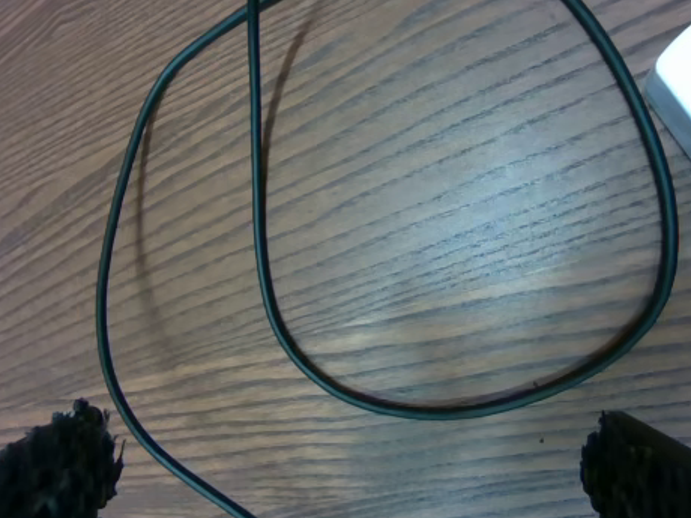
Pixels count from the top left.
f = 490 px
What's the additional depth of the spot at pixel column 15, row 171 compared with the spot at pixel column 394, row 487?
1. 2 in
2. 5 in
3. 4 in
3
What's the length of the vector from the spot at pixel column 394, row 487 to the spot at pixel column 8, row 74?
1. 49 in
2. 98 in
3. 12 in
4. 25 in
3
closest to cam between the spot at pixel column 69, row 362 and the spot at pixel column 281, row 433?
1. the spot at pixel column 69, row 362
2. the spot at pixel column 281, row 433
2
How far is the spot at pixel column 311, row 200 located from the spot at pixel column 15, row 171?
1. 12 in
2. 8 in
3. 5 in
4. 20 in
2
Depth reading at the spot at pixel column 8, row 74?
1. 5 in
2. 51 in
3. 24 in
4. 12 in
4
